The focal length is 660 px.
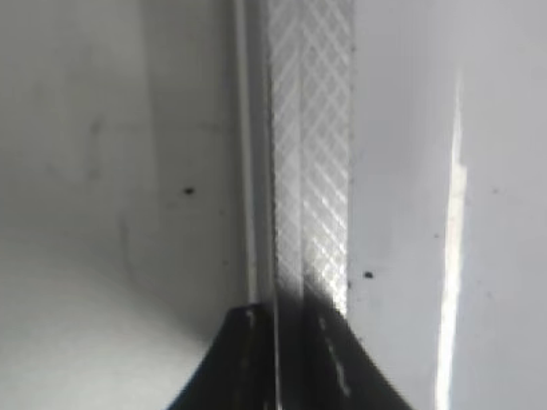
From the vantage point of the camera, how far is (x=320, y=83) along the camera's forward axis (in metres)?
0.104

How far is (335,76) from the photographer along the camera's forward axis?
0.104m

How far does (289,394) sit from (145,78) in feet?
0.209

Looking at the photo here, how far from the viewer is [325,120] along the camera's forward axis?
10.6 centimetres

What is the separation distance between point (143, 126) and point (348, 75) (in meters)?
0.034

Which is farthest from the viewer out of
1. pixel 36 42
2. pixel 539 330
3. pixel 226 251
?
pixel 539 330

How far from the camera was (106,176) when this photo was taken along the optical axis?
0.106 metres

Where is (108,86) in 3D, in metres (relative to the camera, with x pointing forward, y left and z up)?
(0.101, 0.025, 0.018)

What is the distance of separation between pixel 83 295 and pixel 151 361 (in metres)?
0.019

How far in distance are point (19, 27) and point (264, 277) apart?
0.189 ft

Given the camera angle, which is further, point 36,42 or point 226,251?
point 226,251

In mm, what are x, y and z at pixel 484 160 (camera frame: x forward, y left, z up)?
(126, -40, 8)

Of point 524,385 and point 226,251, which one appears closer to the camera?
point 226,251

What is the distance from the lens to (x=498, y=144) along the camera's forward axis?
0.126 m

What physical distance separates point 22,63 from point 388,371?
0.093 metres

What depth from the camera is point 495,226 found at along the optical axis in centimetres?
13.3

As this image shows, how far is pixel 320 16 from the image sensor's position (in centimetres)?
10.0

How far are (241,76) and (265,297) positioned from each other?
40mm

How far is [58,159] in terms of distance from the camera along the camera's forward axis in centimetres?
10.2

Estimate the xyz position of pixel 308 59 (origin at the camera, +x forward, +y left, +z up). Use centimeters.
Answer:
(10.2, -0.5, 2.3)

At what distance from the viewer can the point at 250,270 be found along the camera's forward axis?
120 mm

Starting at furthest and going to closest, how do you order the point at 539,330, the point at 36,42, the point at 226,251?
the point at 539,330, the point at 226,251, the point at 36,42

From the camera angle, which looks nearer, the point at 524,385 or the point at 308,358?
the point at 308,358
